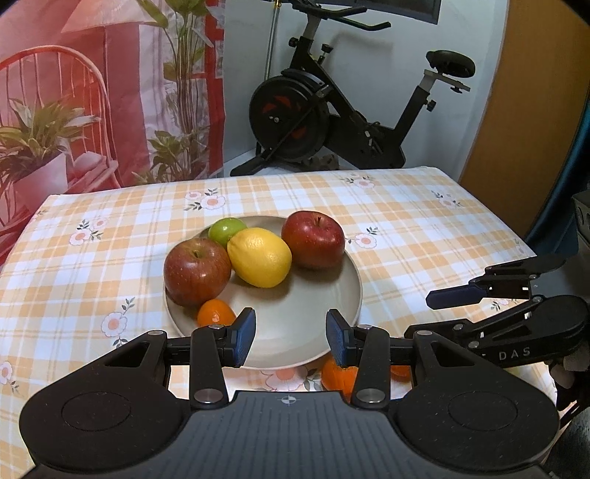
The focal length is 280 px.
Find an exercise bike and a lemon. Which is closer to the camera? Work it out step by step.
Exercise bike: at (291, 120), depth ≈ 126.0 cm
Lemon: at (261, 258), depth ≈ 25.1 cm
Compare the depths: 25.1 < 126.0
Closer to the camera: lemon
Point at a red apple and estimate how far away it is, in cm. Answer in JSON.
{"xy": [197, 266], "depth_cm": 22.7}
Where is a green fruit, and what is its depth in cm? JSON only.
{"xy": [222, 230], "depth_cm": 28.0}
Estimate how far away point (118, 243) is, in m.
0.316
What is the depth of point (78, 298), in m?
0.245
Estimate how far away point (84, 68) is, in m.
0.361
